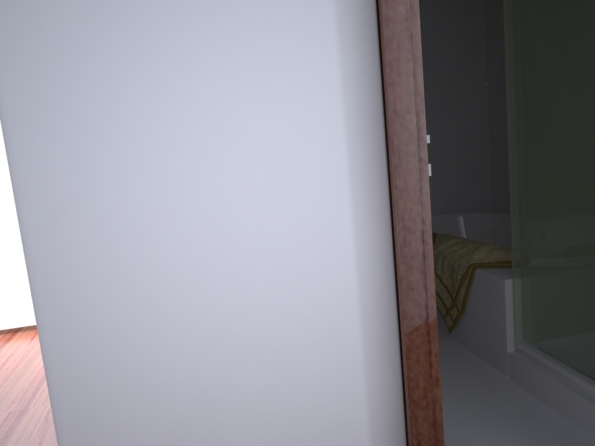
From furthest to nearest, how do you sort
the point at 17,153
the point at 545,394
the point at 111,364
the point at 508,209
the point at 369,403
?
the point at 508,209, the point at 545,394, the point at 369,403, the point at 111,364, the point at 17,153

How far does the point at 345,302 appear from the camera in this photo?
3.70ft

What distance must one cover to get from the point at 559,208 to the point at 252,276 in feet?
4.46

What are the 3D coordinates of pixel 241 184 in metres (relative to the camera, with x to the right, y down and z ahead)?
(-0.11, -0.08, 1.05)

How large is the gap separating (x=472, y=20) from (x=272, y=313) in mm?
3555

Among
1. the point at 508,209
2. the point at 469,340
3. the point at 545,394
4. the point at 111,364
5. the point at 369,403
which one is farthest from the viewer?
the point at 508,209

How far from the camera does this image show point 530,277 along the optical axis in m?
2.13

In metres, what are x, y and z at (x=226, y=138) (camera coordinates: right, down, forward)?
(-0.14, -0.17, 1.03)

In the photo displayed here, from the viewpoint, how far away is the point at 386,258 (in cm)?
113

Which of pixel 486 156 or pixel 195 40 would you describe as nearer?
pixel 195 40

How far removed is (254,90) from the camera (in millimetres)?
1029

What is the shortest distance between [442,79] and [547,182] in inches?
85.0

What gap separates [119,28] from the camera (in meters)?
0.97

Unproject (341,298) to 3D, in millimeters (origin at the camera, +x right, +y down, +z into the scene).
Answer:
(97, 164, 1123)

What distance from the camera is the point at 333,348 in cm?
113

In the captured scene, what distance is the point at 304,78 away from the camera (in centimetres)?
105

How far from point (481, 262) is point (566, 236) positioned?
23.0 inches

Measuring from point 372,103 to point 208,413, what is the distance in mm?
744

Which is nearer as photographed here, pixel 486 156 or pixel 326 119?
pixel 326 119

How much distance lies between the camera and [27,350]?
3.21 metres

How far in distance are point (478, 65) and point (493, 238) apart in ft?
4.40

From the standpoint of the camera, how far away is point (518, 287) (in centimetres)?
219

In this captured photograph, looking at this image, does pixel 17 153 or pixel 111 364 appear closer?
pixel 17 153
